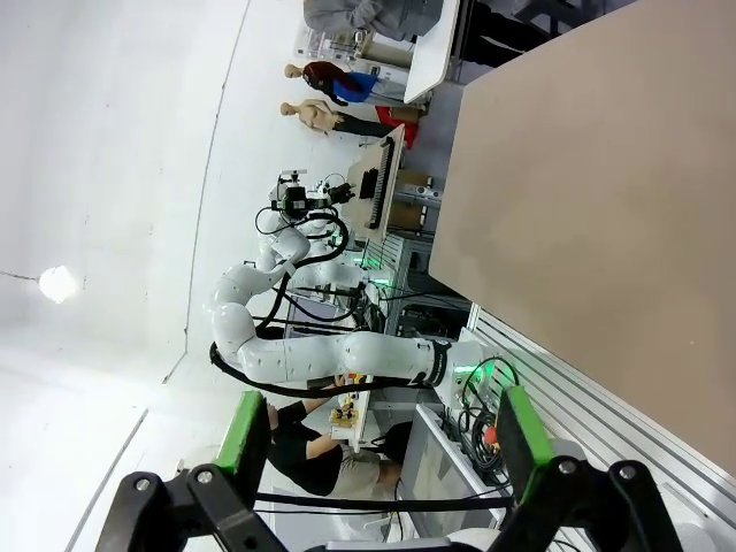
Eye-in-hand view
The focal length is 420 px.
Question: Which is the more distant of the surface at (66, 77) and the surface at (596, 91)?
Answer: surface at (66, 77)

Question: Where along the depth axis is the surface at (567, 368), counting from the camera (centimetres)? Number only.
Answer: 77

Question: Which is closest to the camera between the surface at (391, 358) and the surface at (123, 263)?
Answer: surface at (391, 358)

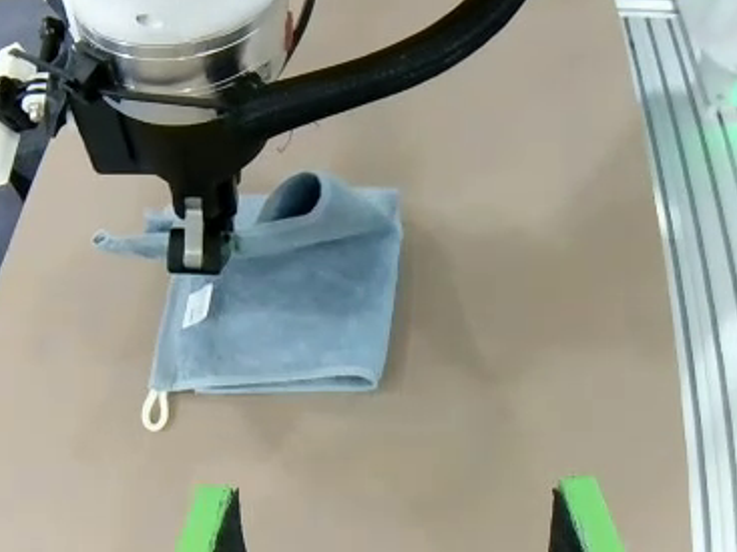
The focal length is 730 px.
Question: Which is the more distant of the surface at (239, 163) and the surface at (689, 245)?
Answer: surface at (689, 245)

Question: Where along the depth axis is the surface at (306, 500), counting from the camera (centimetres)? Number only.
Answer: 49

Question: Which is closest to the camera between the surface at (456, 404) and the surface at (727, 259)?
Answer: surface at (456, 404)

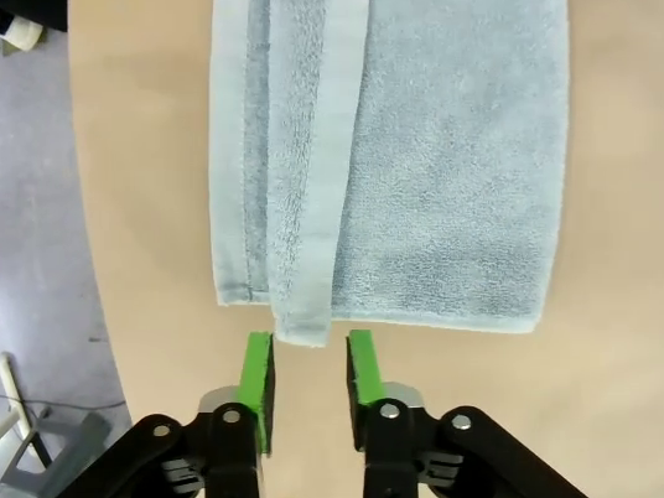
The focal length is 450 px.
Question: Which is the more distant of the surface at (226, 228) and the surface at (389, 8)?
Answer: surface at (226, 228)

Question: Where along the depth axis is the surface at (610, 43), counting from the camera (centimetres)? Number only.
Answer: 18

Question: Which is closest to the camera between the surface at (9, 46) and the surface at (428, 248)?
Answer: surface at (428, 248)

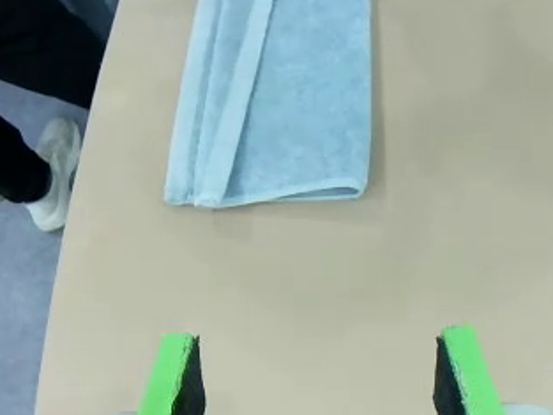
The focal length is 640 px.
Question: Where along the depth axis is the surface at (391, 242), counting from the camera (centimetres)? Number only.
Answer: 47

